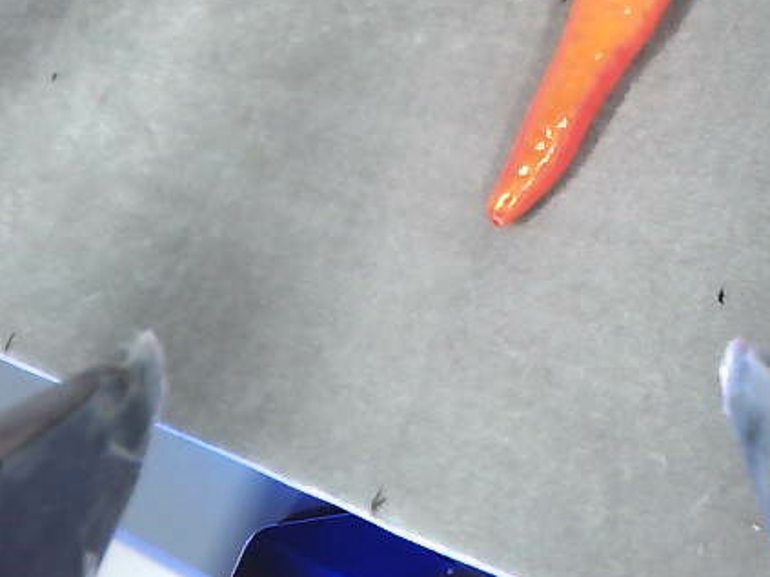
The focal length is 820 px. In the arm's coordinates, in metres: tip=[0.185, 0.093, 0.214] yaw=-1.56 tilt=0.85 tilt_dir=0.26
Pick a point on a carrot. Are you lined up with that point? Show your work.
Carrot: at (585, 73)
Spot straight below the gripper: (586, 500)
Error right in the image ≈ 0.014 m
Error up in the image ≈ 0.170 m
Image right, in the arm's axes = (cos(yaw), sin(yaw)) = (cos(-1.56), sin(-1.56)) = (0.011, -1.000)
Image up, in the arm's axes = (-sin(yaw), cos(yaw)) = (1.000, 0.011)
Move = error right × image right + error up × image up = 0.014 × (0.011, -1.000) + 0.170 × (1.000, 0.011) = (0.170, -0.012) m
Goal = tip + move = (0.185, 0.093) + (0.170, -0.012) = (0.355, 0.081) m
Length of the move = √(0.170² + (-0.012)²) = 0.170 m
Lined up (within 0.02 m)? 0.170 ≥ 0.02, so no
